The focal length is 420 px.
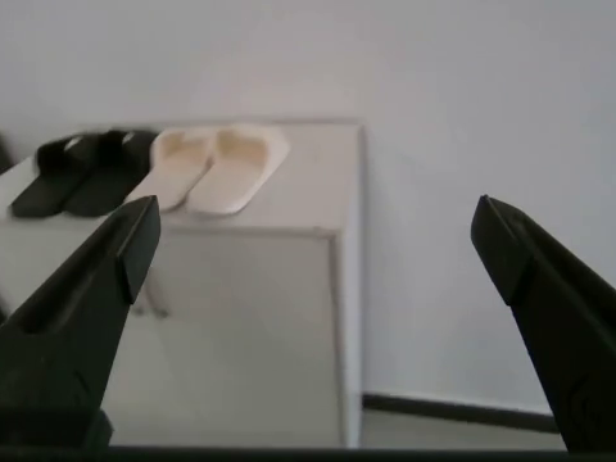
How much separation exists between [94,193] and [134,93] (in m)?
0.265

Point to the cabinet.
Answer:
[254,320]

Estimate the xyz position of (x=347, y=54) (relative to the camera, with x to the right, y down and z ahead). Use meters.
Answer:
(0.061, -0.277, 0.659)

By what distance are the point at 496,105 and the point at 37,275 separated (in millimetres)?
750

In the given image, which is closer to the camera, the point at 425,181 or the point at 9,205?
the point at 9,205

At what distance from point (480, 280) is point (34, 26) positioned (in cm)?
98.0

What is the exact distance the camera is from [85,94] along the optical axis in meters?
0.751

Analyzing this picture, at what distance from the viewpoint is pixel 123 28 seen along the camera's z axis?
67.1 centimetres

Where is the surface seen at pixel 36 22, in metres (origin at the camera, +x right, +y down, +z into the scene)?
(-0.456, -0.351, 0.680)

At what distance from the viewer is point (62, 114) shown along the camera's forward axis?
783 millimetres

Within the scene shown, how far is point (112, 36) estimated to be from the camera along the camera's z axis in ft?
2.232

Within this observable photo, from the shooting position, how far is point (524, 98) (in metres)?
0.670

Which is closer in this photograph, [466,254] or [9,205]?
[9,205]

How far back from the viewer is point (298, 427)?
0.772m

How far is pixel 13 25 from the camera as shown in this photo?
2.255 feet

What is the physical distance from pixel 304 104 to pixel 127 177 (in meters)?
0.315

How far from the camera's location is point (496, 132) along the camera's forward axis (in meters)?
0.711
